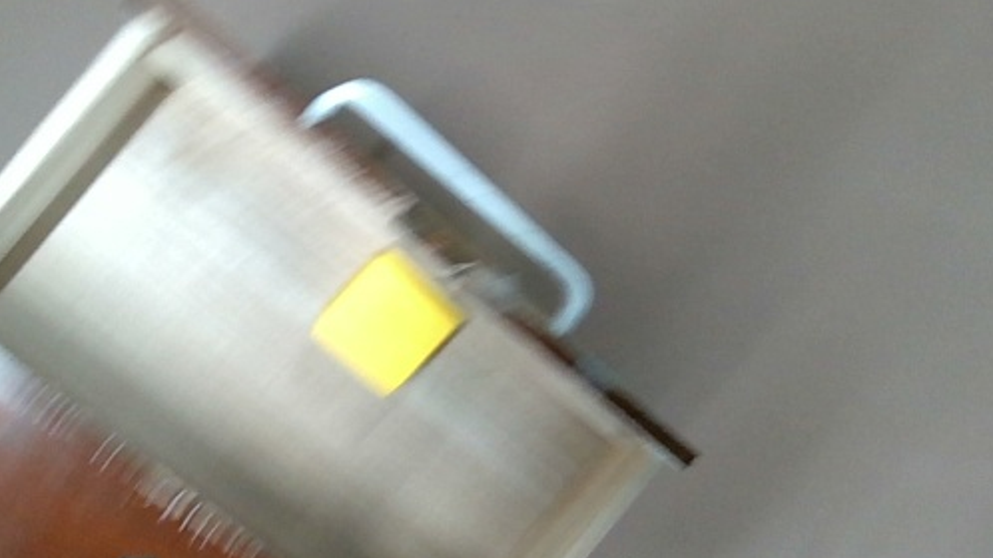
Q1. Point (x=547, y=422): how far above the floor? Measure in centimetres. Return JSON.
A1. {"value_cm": 11.6}

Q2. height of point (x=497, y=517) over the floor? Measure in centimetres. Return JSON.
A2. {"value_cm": 11.9}

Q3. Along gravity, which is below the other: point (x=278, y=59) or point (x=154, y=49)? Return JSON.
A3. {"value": "point (x=278, y=59)"}

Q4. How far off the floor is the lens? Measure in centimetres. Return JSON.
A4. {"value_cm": 52.2}

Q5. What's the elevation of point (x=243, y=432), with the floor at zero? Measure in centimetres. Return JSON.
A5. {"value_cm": 12.2}

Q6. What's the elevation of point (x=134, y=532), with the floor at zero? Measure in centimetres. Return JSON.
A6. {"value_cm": 21.0}

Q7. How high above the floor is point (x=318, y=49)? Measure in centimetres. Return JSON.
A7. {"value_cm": 0.0}

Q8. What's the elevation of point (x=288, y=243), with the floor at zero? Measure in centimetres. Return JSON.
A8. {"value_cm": 11.5}

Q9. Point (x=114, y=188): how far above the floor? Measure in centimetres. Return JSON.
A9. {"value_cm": 12.0}

